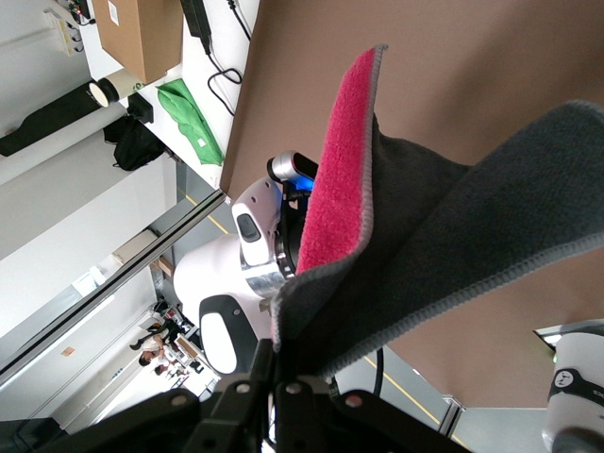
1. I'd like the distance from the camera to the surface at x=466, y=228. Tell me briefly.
I'd say 0.174 m.
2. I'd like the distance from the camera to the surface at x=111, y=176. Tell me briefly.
I'd say 2.468 m.
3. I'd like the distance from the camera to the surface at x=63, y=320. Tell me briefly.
I'd say 1.017 m.
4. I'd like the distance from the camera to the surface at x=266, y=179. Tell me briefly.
I'd say 0.347 m.
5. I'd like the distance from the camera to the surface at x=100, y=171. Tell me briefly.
I'd say 2.444 m.
